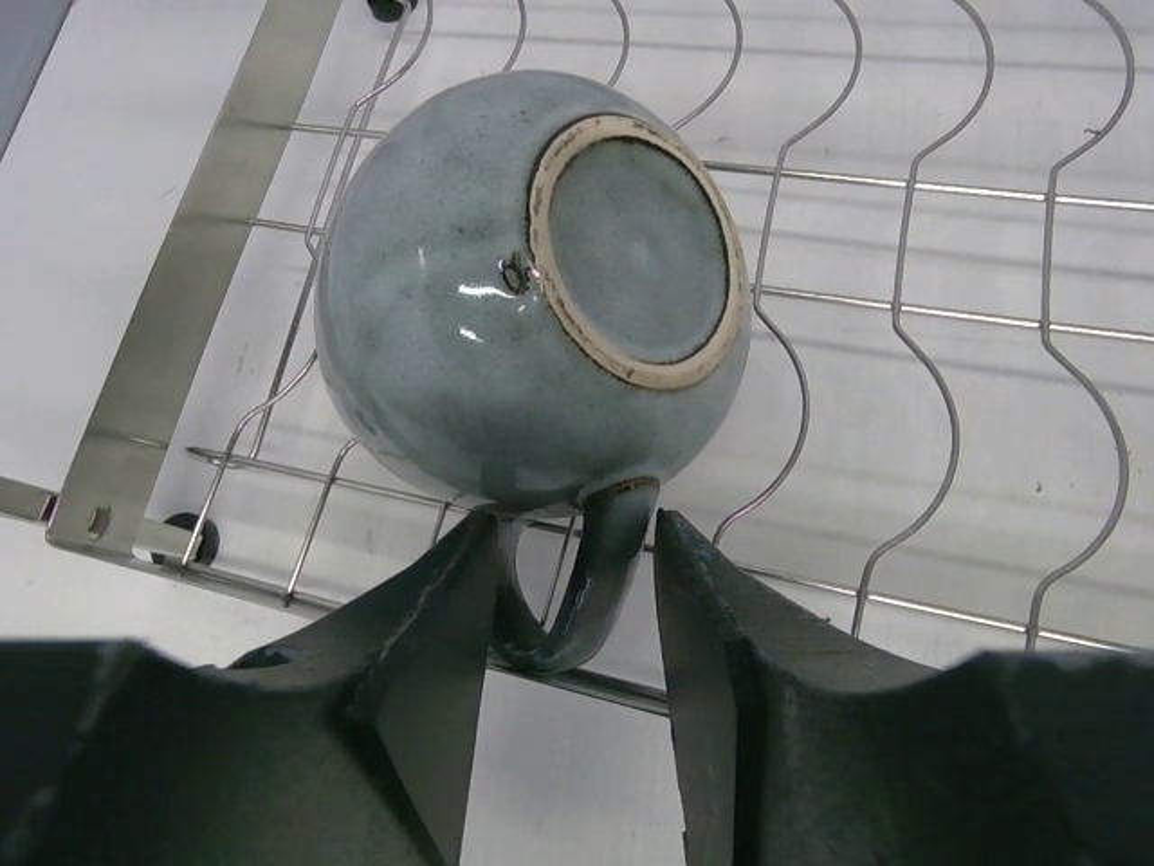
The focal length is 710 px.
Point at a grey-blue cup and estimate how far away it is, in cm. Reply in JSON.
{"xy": [534, 289], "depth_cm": 11.4}
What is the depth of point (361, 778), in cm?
6.2
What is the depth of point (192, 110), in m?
0.334
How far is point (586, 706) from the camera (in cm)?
22.0
